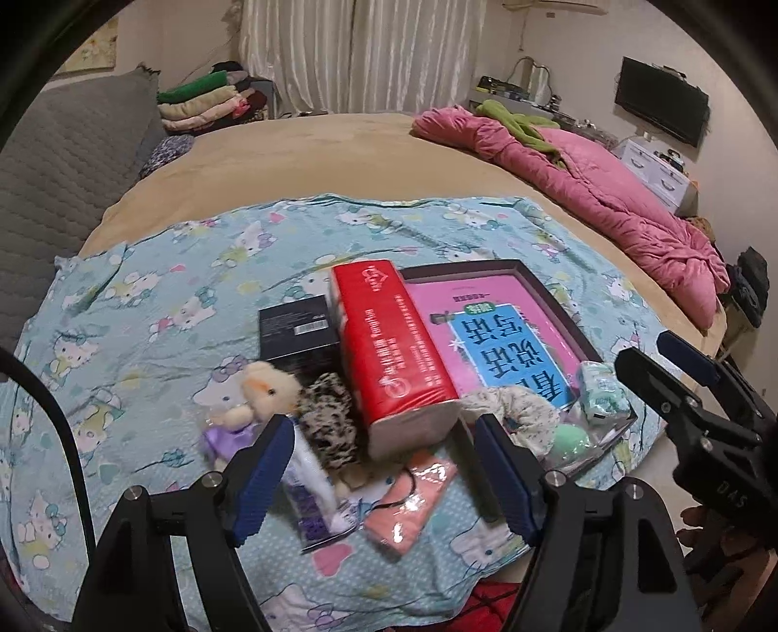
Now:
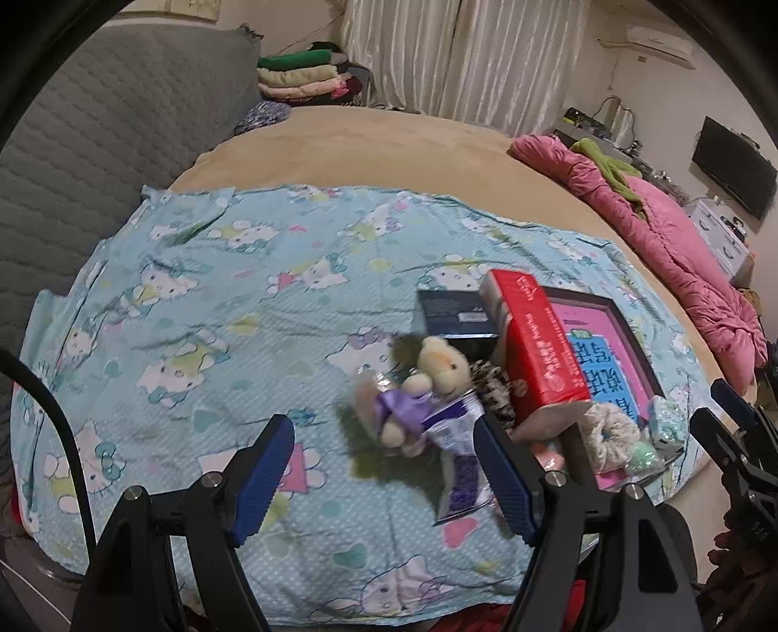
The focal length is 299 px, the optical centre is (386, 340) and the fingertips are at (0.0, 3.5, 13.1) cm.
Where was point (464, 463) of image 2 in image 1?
[297, 494]
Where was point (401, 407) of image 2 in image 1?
[223, 444]
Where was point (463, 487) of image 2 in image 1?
[309, 517]
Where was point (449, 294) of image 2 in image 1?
[291, 307]
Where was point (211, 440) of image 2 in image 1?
[115, 489]
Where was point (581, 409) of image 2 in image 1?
[451, 409]
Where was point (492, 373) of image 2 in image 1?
[314, 390]
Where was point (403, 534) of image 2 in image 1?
[271, 564]
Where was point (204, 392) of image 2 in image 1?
[104, 448]
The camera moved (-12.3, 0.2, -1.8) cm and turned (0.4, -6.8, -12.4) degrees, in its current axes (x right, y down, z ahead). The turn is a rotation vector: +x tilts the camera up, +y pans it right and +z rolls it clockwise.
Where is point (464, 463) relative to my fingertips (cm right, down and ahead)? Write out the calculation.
Match in image 1: (297, 494)
Lens distortion: too large to triangulate
Depth by eye: about 21.2 cm
Right of the camera: about 6.0 cm
Down from the camera: about 9.6 cm
Offset = (right, down, depth) - fingertips = (6.0, 9.6, 21.2) - (0.0, 3.5, 13.1) = (6.0, 6.1, 8.1) cm
Between the fingers? no
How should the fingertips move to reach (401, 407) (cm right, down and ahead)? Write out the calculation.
Match in image 1: (223, 444)
Lens distortion: too large to triangulate
Depth by eye: about 22.0 cm
Right of the camera: about 1.2 cm
Down from the camera: about 5.1 cm
Offset = (right, down, depth) - fingertips = (1.2, 5.1, 22.0) - (0.0, 3.5, 13.1) = (1.2, 1.6, 8.9) cm
Between the fingers? no
